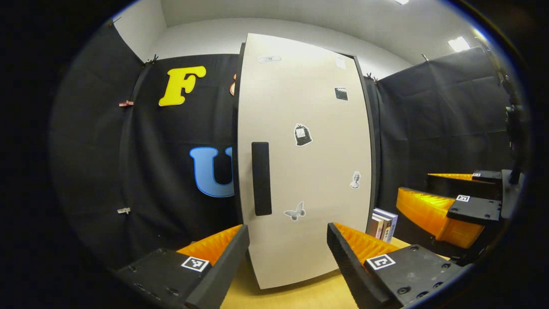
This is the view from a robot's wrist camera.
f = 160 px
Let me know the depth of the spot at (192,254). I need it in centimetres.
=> 8.2 cm.
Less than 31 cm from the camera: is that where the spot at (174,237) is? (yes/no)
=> No.
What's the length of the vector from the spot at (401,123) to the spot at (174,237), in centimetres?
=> About 199.6 cm.
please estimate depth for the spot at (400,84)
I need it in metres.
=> The camera is 0.997 m from the spot at (400,84).
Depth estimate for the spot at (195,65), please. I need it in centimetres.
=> Around 82.8 cm.
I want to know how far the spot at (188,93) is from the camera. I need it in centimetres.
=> 82.1 cm or so.
